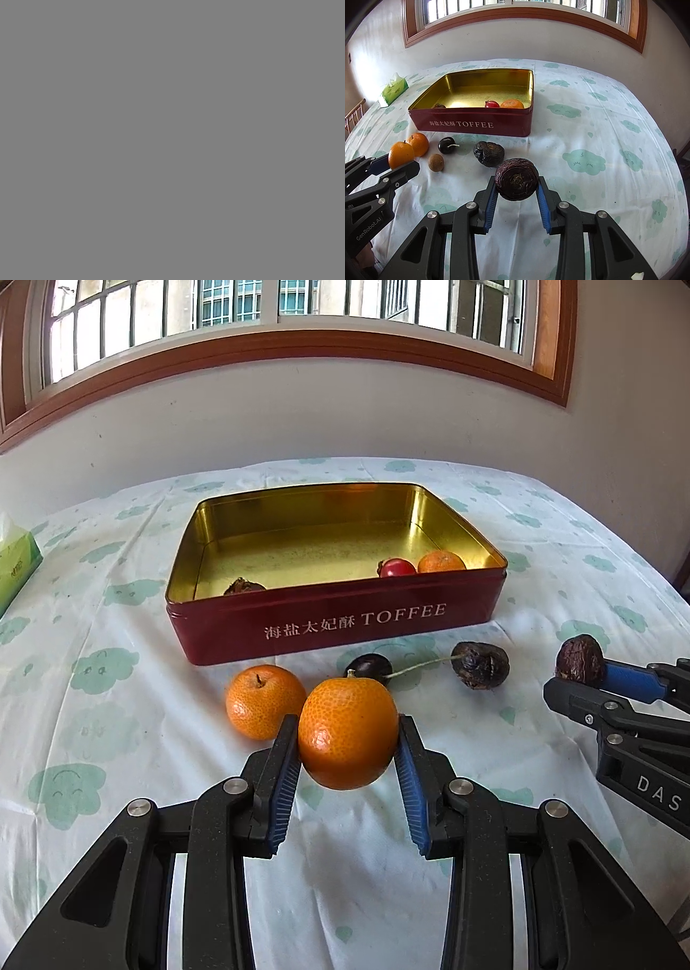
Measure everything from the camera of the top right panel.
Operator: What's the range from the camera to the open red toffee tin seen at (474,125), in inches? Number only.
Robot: 7.7
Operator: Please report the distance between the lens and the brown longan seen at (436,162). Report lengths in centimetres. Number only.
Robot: 15.0
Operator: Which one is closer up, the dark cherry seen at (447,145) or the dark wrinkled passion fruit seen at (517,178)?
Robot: dark wrinkled passion fruit
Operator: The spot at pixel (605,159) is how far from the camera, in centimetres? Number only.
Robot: 17.7
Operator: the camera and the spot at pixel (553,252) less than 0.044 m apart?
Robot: no
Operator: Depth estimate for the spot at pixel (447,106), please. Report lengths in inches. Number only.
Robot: 10.5
